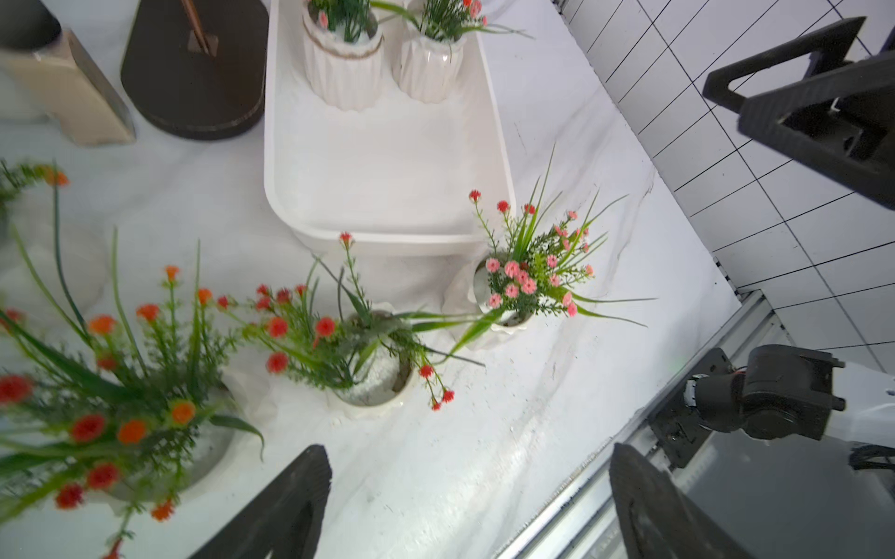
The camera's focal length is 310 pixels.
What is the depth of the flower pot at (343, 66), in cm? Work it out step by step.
Real size ≈ 8.9 cm
Edge pixels: (304, 59), (382, 59)
Size in pixels = 382 - 304 = 78 px
Distance = focal length * real size / size in pixels = 310 * 8.9 / 78 = 35.4 cm
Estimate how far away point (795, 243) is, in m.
0.517
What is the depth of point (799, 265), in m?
0.523
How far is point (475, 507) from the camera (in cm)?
31.5
